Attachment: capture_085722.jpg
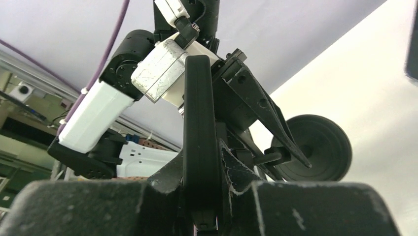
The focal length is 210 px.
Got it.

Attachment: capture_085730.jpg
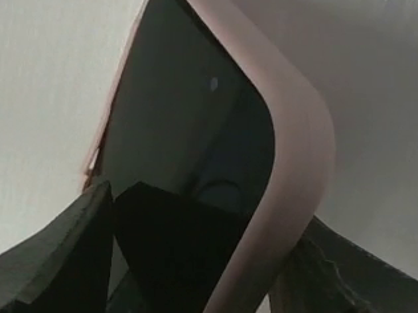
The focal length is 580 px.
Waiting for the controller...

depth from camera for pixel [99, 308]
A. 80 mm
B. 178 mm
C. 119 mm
C
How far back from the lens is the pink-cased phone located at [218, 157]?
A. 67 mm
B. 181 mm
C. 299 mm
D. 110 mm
D
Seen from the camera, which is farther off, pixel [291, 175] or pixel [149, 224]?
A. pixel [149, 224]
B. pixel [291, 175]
A
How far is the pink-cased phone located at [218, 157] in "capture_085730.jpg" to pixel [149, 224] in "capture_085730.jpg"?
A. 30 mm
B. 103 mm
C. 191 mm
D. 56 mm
A
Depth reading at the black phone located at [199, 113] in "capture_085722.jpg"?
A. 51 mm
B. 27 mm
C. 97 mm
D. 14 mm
C
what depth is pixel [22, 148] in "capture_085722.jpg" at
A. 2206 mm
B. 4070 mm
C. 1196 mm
B
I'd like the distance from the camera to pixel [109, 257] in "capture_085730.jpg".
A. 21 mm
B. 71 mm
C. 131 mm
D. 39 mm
C
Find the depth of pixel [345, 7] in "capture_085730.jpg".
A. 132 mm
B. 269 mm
A
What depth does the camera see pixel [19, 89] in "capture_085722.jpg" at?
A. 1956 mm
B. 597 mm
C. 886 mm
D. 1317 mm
B
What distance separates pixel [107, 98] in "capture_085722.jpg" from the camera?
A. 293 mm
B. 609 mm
A
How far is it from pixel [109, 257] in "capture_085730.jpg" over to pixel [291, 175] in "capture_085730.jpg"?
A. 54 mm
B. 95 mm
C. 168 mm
A
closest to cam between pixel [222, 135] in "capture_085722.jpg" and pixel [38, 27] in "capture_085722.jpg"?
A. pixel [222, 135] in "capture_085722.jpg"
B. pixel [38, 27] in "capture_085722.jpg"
A
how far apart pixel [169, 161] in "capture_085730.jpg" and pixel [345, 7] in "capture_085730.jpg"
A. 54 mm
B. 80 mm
A
